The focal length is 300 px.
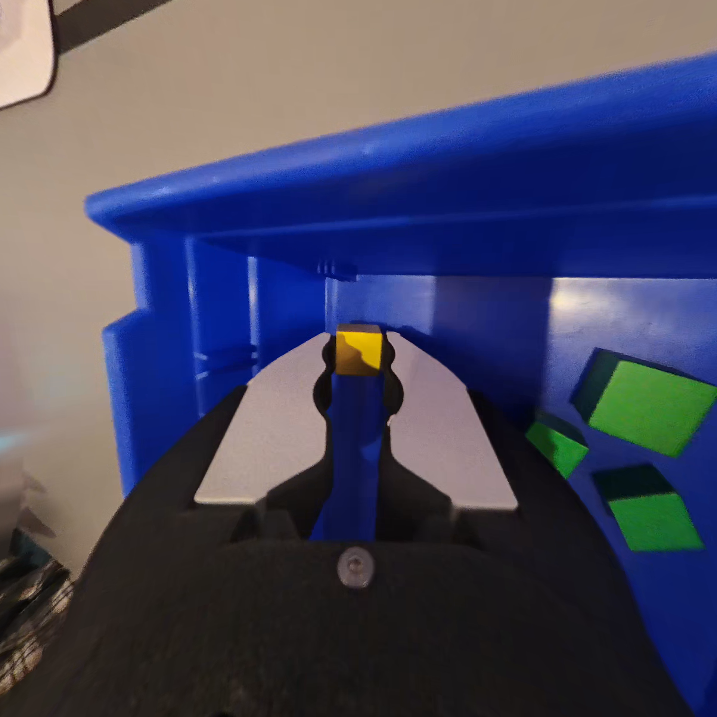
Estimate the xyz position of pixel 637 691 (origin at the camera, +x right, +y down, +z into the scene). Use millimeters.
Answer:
(37, 44, 40)

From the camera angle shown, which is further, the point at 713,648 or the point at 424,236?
the point at 713,648

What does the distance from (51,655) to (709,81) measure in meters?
0.107

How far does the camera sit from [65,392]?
0.331 m

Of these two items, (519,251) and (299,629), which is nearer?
(299,629)

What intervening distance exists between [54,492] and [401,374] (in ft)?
1.769

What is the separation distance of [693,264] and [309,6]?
199 millimetres

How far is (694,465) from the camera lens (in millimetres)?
112

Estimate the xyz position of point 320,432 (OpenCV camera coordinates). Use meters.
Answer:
(-0.010, 0.019, 0.079)

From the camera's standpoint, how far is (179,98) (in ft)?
0.630

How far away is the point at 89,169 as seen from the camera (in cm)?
24.3

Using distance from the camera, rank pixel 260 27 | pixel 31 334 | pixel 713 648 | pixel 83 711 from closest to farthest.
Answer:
1. pixel 83 711
2. pixel 713 648
3. pixel 260 27
4. pixel 31 334

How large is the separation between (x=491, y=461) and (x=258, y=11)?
0.241m

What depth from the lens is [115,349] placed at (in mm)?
88

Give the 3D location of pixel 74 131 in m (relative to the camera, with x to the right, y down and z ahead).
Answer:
(-0.229, -0.183, 0.243)

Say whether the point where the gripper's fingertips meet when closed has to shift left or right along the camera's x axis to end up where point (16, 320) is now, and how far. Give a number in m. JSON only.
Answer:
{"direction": "left", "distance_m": 0.399}

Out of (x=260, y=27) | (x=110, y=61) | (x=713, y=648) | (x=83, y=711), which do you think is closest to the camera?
(x=83, y=711)

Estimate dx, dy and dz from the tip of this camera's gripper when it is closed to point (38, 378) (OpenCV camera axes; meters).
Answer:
(-0.377, 0.033, 0.211)

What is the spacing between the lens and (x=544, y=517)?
0.199 feet

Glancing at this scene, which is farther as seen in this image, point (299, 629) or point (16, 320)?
point (16, 320)

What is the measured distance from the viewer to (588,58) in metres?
0.109

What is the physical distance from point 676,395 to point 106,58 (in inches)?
14.75

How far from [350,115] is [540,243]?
0.124 m

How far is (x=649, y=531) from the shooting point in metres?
0.105

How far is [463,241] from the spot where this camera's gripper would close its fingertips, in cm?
7.1

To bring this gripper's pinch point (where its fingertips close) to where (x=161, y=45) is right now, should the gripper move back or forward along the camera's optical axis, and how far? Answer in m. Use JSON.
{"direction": "forward", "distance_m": 0.046}

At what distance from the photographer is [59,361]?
32.5cm
